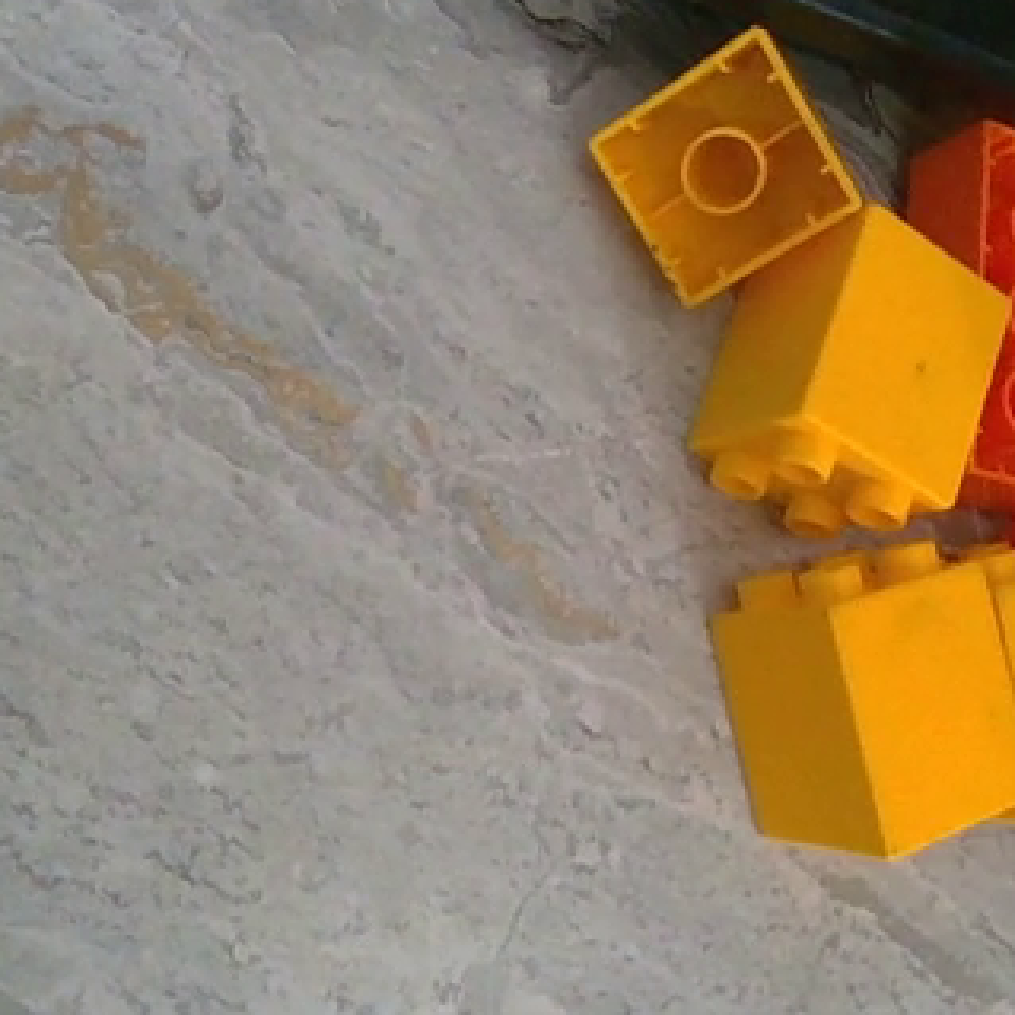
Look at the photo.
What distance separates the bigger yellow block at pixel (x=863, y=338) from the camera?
18.9cm
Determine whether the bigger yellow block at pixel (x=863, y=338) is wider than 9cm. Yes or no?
No
